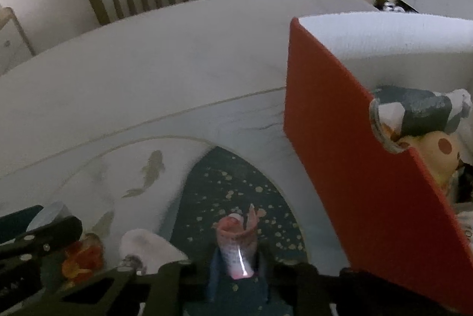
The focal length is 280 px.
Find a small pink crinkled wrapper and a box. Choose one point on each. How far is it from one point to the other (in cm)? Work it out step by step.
Small pink crinkled wrapper: pixel (237, 241), depth ≈ 13.2 cm
Box: pixel (394, 222), depth ≈ 11.7 cm
Gap across the image ≈ 7.5 cm
Depth gap = 13.2 - 11.7 = 1.5 cm
Distance = √(gap across the image² + depth gap²) = √(7.5² + 1.5²) = 7.6 cm
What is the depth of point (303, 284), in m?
0.082
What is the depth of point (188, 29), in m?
0.360
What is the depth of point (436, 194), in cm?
8.5
